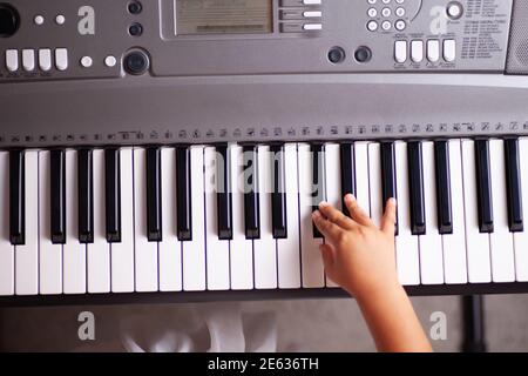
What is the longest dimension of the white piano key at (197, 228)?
The estimate for the length of the white piano key at (197, 228) is 14.0 cm.
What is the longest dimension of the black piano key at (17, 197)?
The estimate for the length of the black piano key at (17, 197) is 9.1 cm.
